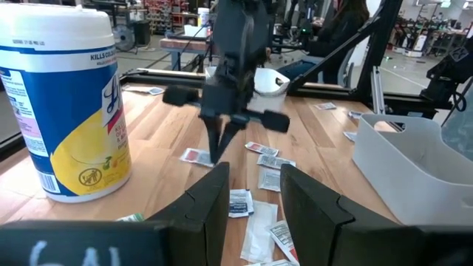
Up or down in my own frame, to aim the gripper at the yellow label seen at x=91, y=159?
Down.
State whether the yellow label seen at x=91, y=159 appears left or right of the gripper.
Left.
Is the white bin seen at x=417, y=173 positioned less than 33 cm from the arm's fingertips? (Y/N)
Y.
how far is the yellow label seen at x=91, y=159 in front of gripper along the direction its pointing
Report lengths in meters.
About 0.152 m.
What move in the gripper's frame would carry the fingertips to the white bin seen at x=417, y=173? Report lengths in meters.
0.194 m to the right; 0.078 m down; 0.143 m forward.
